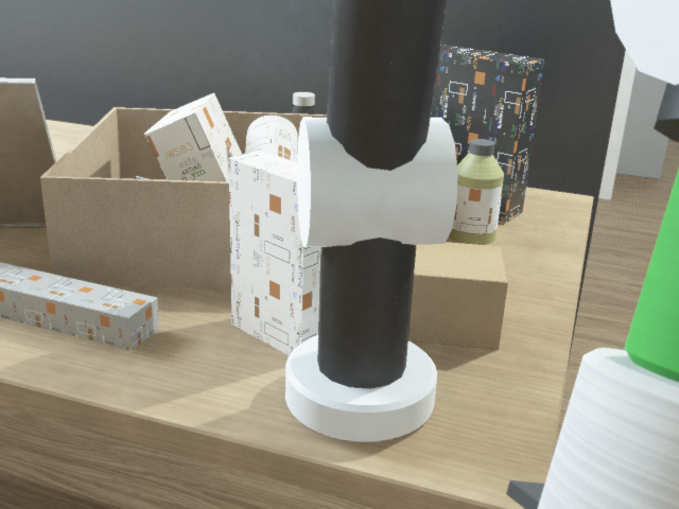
Seen from the camera, of the bottle seen at column 477, row 195 and the spot at pixel column 634, row 3 the further one is the bottle seen at column 477, row 195.
In camera coordinates, the box seen at column 271, row 253 has a depth of 0.704 m.
From the lens, the spot at pixel column 591, row 128 is about 1.320 m away.
In this image, the depth of the spot at pixel column 138, row 123 is roughly 1.075 m.
In camera coordinates, the spot at pixel column 507, row 216 has a depth of 1.058 m.
The spot at pixel column 650, row 434 is at a depth of 0.211 m.
The distance between the camera and the spot at pixel column 232, row 207 comes out to 0.724 m.
